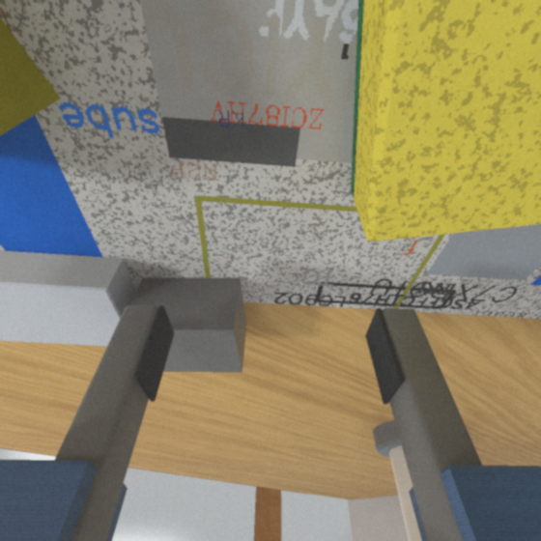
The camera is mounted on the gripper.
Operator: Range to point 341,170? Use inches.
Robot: 4.3 in.
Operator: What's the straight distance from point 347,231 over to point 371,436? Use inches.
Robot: 13.2 in.
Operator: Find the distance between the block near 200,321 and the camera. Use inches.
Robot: 5.3 in.
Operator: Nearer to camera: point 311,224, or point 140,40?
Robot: Point 140,40.
